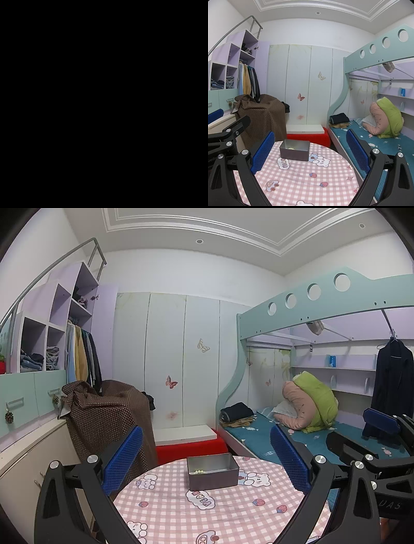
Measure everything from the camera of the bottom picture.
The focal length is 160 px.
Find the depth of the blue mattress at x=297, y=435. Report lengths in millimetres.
1276 mm
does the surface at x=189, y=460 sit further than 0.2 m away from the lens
Yes
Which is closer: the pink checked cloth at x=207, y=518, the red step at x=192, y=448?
The pink checked cloth
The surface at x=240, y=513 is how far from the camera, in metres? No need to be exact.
0.29 m
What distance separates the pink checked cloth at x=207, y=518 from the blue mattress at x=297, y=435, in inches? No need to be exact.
52 in
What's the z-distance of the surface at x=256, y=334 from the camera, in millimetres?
1499 mm
